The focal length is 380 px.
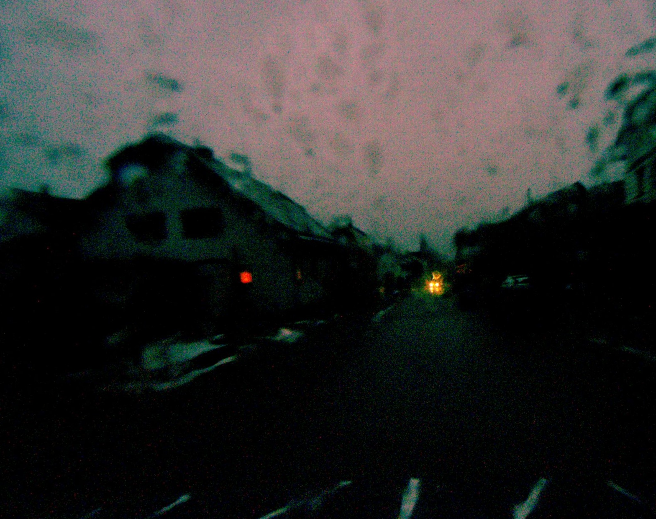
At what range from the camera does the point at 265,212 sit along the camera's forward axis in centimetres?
1943

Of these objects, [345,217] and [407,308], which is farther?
[345,217]

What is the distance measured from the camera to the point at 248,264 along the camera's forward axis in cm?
1957

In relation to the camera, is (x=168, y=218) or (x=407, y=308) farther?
(x=407, y=308)

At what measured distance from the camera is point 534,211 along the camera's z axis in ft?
146

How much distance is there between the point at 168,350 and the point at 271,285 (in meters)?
11.7

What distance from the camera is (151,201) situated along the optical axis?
20.6 m

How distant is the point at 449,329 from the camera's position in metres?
14.0

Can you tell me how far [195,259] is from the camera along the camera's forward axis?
20.2 metres

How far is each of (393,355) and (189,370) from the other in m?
4.32

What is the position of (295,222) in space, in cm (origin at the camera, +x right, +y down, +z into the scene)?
(-162, -205, 2287)

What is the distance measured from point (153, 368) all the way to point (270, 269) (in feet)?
41.0

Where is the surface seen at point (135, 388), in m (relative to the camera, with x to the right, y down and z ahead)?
(-2.77, 1.95, 6.35)

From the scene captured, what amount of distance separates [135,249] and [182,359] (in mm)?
14743

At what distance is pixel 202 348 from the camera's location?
854cm

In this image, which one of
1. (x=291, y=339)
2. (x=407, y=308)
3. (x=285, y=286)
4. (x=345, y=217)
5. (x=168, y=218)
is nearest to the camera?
(x=291, y=339)

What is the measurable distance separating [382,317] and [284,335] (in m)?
7.70

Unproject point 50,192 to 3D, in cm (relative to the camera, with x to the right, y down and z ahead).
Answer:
(-2549, -605, 4389)

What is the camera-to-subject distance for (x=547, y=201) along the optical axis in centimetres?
4179

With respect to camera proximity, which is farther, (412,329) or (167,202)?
(167,202)

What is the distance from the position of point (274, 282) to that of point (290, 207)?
34.2 ft

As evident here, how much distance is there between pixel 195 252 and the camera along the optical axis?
20152 mm

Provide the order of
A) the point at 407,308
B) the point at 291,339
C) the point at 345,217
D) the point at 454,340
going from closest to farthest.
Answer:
the point at 454,340
the point at 291,339
the point at 407,308
the point at 345,217
